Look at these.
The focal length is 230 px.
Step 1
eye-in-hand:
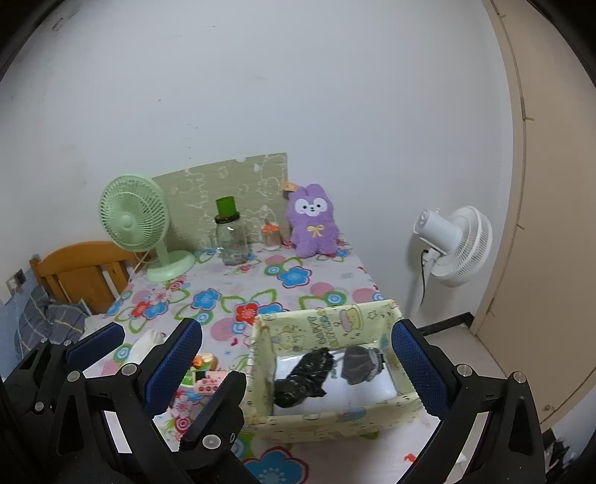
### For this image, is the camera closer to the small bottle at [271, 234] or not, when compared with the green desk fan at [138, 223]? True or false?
False.

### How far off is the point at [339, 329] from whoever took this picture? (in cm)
30.8

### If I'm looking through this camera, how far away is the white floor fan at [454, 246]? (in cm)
60.9

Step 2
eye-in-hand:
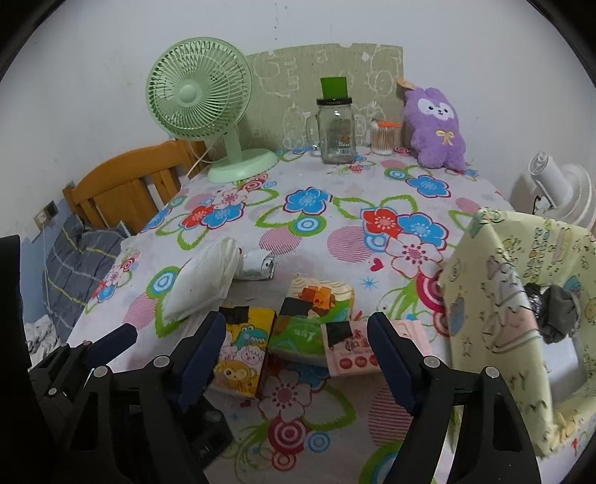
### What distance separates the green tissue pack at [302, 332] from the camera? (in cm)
16.5

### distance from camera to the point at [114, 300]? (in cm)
24.4

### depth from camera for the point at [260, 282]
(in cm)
23.6

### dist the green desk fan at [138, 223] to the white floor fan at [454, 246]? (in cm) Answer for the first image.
90.9

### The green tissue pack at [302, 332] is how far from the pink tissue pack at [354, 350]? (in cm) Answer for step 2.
4.3

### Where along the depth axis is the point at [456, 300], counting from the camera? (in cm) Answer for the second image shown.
14.3

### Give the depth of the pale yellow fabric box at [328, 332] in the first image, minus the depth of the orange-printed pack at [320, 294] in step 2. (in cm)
11.8

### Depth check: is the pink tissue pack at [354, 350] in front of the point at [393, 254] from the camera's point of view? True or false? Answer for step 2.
True.

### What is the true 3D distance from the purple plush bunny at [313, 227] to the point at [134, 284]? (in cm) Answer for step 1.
57.3

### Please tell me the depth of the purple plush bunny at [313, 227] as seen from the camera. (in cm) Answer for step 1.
61.6

